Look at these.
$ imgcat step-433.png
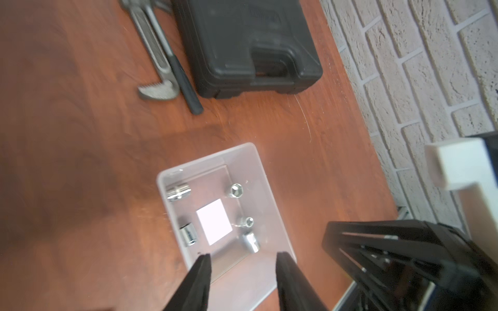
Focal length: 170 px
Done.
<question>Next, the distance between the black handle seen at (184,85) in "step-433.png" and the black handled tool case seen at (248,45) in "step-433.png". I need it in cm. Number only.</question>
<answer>10.4</answer>
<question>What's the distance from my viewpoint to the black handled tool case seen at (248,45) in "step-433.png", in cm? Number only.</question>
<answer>24.5</answer>
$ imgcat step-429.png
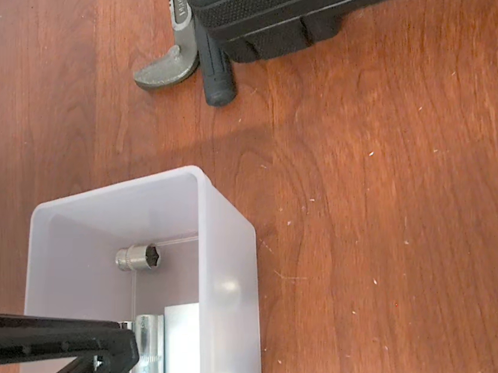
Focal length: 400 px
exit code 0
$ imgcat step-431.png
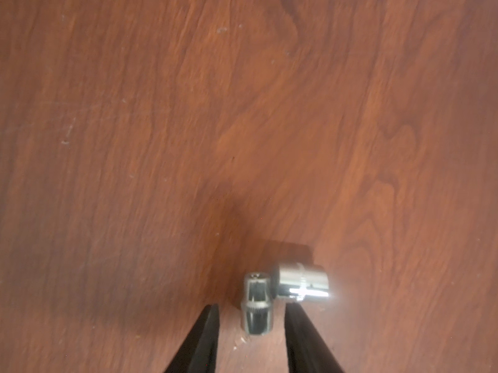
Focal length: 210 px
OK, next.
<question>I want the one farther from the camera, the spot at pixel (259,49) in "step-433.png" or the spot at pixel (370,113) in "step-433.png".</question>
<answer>spot at pixel (370,113) in "step-433.png"</answer>
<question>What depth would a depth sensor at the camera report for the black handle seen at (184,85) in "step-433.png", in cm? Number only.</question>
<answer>24.3</answer>
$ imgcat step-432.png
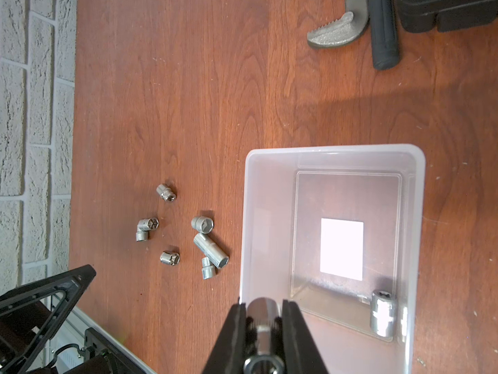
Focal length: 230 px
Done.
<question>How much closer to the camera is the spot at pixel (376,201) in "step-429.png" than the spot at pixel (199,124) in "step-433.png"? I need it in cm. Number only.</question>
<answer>4.2</answer>
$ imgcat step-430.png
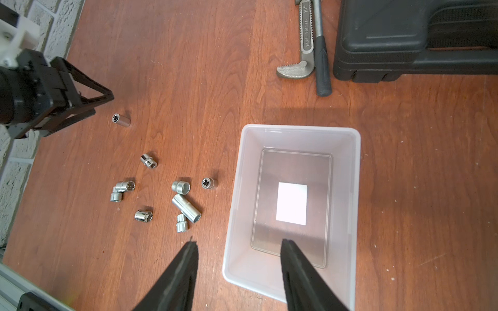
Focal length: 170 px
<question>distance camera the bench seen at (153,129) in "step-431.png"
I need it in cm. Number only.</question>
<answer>10.3</answer>
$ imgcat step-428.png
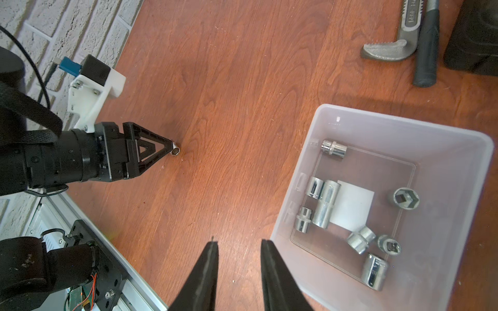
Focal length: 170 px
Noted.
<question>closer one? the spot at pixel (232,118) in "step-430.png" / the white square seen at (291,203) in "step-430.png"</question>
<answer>white square seen at (291,203) in "step-430.png"</answer>
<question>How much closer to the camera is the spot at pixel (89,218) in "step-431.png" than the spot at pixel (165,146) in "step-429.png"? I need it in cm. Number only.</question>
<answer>18.4</answer>
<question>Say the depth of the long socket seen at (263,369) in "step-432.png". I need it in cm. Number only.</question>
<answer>6.4</answer>
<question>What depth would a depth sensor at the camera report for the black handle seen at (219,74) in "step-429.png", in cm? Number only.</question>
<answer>26.6</answer>
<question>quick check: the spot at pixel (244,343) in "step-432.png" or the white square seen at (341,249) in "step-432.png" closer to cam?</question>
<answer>spot at pixel (244,343) in "step-432.png"</answer>
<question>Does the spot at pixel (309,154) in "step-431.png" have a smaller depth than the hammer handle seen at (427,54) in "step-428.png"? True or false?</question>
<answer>true</answer>
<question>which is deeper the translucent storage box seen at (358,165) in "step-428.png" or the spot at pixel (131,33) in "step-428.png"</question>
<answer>spot at pixel (131,33) in "step-428.png"</answer>
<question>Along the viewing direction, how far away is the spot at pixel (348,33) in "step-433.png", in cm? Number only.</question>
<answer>52.0</answer>
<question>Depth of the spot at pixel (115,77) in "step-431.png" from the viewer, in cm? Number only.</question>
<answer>10.1</answer>
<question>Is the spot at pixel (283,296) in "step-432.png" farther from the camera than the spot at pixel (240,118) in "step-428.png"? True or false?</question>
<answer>false</answer>
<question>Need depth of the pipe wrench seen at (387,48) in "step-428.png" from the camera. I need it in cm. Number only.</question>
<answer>20.5</answer>
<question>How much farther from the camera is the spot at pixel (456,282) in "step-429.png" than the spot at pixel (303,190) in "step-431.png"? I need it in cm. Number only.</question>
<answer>7.4</answer>
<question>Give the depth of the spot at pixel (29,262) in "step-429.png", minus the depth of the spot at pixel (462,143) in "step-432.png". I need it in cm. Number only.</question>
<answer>5.6</answer>
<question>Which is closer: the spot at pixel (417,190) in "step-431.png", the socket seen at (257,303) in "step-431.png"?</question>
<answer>socket seen at (257,303) in "step-431.png"</answer>
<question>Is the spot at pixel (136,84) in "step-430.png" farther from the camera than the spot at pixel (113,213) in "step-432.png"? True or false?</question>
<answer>false</answer>
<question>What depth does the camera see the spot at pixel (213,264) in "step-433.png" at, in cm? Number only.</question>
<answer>22.4</answer>
